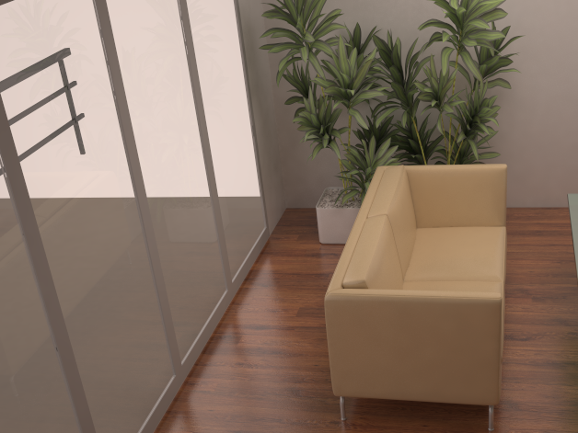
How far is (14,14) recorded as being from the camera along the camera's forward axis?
3248 millimetres

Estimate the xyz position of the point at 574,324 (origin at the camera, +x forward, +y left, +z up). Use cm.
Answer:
(500, -176, -67)

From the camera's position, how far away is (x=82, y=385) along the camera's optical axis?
3688 mm

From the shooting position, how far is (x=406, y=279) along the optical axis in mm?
4950

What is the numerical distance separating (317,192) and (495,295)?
328cm

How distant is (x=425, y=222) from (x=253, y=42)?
193 cm

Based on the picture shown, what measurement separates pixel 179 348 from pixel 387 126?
2561 mm

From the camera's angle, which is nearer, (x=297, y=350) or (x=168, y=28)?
(x=168, y=28)

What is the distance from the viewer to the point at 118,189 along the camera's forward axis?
161 inches

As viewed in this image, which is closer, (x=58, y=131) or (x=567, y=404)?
(x=58, y=131)

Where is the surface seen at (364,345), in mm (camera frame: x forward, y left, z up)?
(4133, -388, -661)

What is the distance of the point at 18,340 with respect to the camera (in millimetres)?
3224

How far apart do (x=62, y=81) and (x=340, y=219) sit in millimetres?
3096

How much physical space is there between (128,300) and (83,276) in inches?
18.9

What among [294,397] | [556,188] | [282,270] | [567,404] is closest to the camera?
[567,404]

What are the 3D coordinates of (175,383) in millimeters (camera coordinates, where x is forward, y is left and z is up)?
(4726, 673, -989)

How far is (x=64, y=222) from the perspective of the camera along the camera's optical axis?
3.58 metres

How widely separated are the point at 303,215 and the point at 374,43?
5.04ft

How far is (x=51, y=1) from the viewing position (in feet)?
11.5

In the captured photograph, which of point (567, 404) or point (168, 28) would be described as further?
point (168, 28)

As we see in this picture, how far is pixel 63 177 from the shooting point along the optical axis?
141 inches

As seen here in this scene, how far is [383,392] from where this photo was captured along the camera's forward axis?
4.23m

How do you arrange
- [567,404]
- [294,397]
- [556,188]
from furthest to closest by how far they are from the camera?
[556,188]
[294,397]
[567,404]
